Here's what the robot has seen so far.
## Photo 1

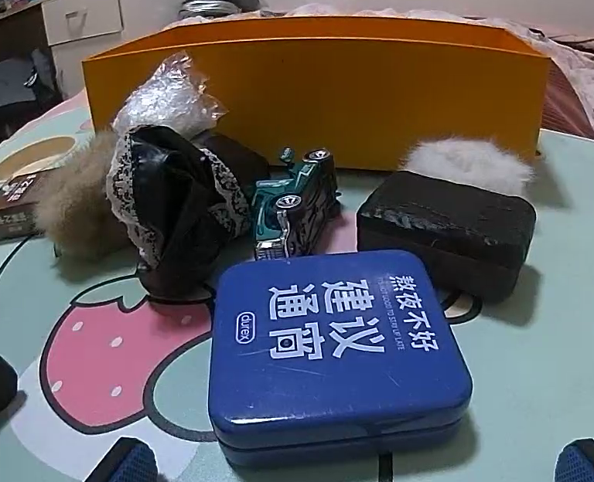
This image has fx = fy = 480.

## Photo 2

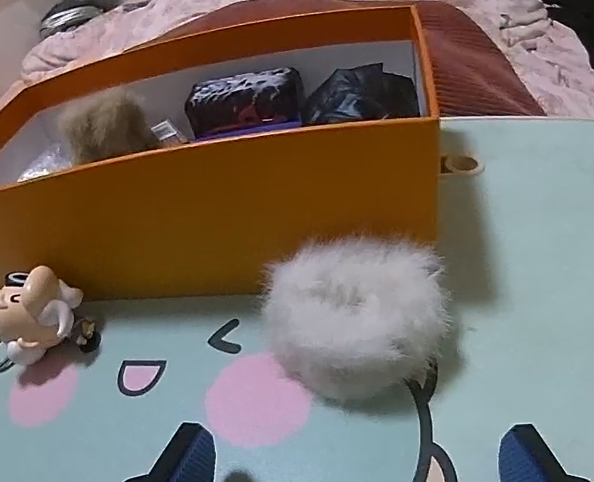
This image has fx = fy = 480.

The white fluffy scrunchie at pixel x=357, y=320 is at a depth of 12.4 cm.
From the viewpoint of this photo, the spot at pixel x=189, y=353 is 15.8 cm away.
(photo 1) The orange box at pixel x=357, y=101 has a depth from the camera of 20.8 cm.
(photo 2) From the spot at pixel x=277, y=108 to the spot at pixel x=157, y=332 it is 11.6 cm.
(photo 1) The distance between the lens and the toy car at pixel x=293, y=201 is 16.1 cm.
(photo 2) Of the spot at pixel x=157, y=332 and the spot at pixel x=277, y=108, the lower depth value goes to the spot at pixel x=157, y=332.
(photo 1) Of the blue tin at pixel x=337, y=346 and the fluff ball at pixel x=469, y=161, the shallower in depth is the blue tin.
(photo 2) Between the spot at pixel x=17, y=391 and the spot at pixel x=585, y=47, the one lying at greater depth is the spot at pixel x=585, y=47.
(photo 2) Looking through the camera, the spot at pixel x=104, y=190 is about 14.3 cm away.
